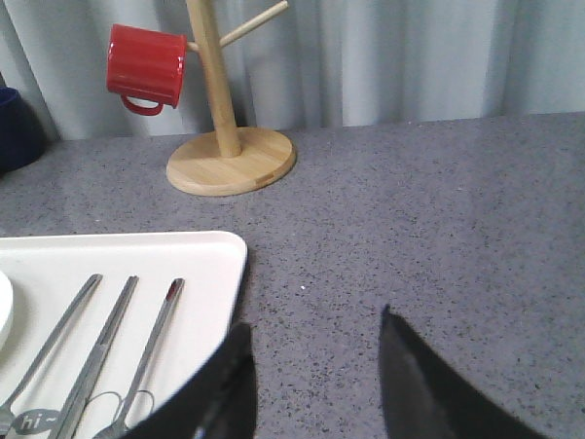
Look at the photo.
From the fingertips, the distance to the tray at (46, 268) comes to three hundred ninety-one millimetres.
